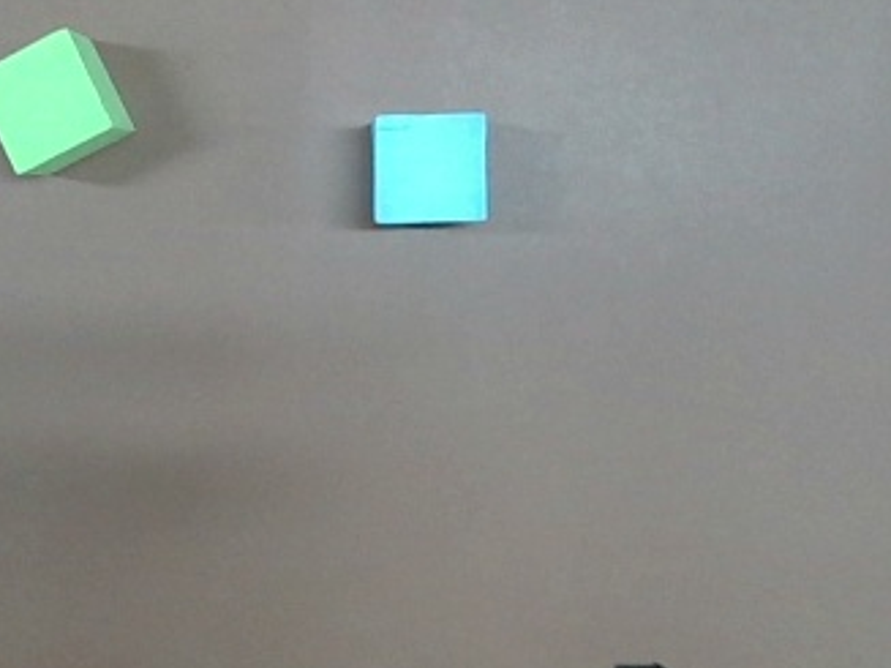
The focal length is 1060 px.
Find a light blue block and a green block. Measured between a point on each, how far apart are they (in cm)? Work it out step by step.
Light blue block: pixel (431, 167), depth ≈ 57.9 cm
Green block: pixel (53, 102), depth ≈ 57.5 cm
Difference across the image ≈ 21.0 cm
Depth difference = 57.9 − 57.5 = 0.4 cm
Total distance = √(difference across the image² + depth difference²) = √(21.0² + 0.4²) = 21.0 cm
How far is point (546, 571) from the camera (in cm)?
65.9
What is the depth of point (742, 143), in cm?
63.1
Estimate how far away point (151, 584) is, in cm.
66.2
